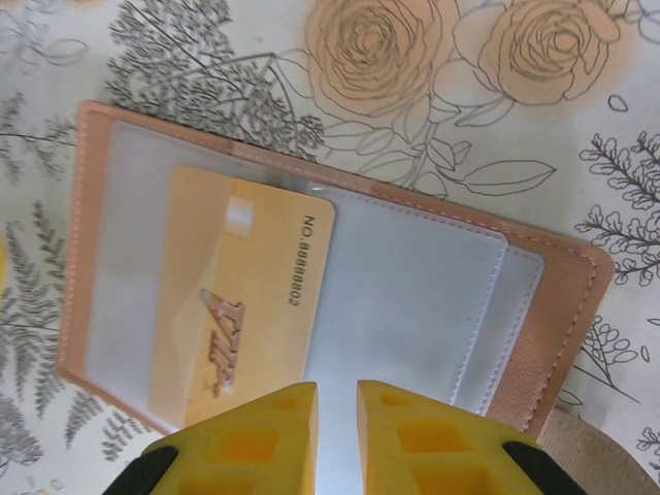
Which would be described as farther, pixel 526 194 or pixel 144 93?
pixel 144 93

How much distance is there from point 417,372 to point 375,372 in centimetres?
1.2

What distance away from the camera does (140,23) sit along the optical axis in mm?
128

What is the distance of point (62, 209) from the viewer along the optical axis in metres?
0.150

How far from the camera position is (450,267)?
0.341ft

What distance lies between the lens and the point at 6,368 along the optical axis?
17.4 centimetres

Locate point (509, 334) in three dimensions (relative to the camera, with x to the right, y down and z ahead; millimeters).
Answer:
(45, 22, 102)

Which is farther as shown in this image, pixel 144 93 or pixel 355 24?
pixel 144 93

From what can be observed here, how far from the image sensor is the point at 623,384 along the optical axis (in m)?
0.096

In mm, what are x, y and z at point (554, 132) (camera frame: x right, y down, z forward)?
(52, -27, 94)

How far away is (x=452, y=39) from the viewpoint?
0.098 m

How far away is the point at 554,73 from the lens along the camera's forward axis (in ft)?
0.302

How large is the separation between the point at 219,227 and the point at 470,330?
0.080 metres

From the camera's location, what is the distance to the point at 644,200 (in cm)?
9.0

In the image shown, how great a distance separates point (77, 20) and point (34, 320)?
11.7cm

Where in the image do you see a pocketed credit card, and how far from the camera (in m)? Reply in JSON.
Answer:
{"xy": [241, 298], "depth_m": 0.127}

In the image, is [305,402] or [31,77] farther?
[31,77]

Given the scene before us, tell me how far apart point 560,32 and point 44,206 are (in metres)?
0.177

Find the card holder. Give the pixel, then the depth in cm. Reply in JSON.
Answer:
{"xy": [547, 310], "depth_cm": 9.9}
